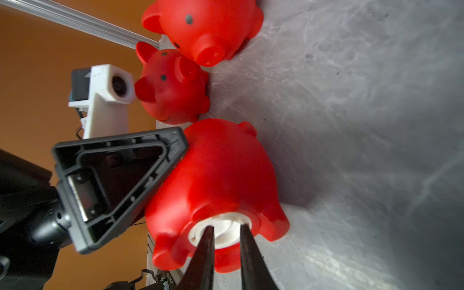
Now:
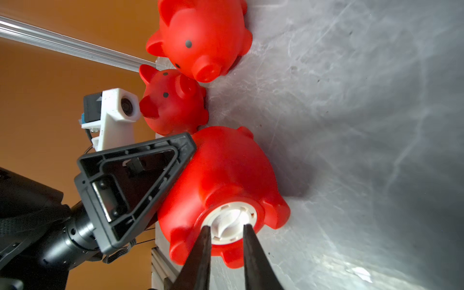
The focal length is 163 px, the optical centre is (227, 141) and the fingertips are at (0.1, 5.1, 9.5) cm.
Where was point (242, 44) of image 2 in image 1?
[251, 24]
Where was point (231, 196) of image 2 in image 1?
[224, 207]
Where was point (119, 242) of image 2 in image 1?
[95, 244]
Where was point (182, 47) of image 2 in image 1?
[182, 22]
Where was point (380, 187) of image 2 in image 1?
[402, 209]
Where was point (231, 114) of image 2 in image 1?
[234, 104]
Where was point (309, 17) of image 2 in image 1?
out of view
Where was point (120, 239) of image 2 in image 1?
[97, 240]
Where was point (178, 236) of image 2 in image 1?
[162, 243]
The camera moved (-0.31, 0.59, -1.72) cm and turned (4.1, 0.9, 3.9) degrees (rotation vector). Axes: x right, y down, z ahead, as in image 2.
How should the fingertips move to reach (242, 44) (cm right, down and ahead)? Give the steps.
Same point in image 1: (251, 24)
Lens distortion: small
With the camera's turn undone = (251, 24) rotated by (-4.1, -0.9, -3.9) degrees = (240, 40)
Shift in y = 40 - 44 = -4 px, too small to triangulate
Estimated depth: about 20.0 cm
Right of the camera: about 1.9 cm
Down from the camera: about -11.2 cm
From the fingertips = (right, down, depth) - fingertips = (1.9, -11.2, 20.0) - (0.1, 5.1, 9.5) = (1.8, -16.3, 10.5) cm
Between the fingers? no
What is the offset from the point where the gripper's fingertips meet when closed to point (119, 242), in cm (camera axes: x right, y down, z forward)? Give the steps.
Same point in image 1: (95, 244)
Lens distortion: small
With the camera's turn undone = (95, 244) rotated by (-4.1, -0.9, -3.9) degrees = (92, 272)
Shift in y = 272 - 242 = 30 px
Pixels from centre = 272 - 141 = 131 px
Depth = (focal length * move down - pixels from centre * move ahead) / shift = (163 * 0.59 - 131 * (-1.72)) / 30 = (96.17 - (-225.32)) / 30 = 321.49 / 30 = 10.7 cm
Right of the camera: about -7.1 cm
Down from the camera: about 6.2 cm
From the fingertips = (right, down, depth) - fingertips = (-7.1, 6.2, 10.7) - (0.1, 5.1, 9.5) = (-7.2, 1.1, 1.2) cm
Between the fingers? no
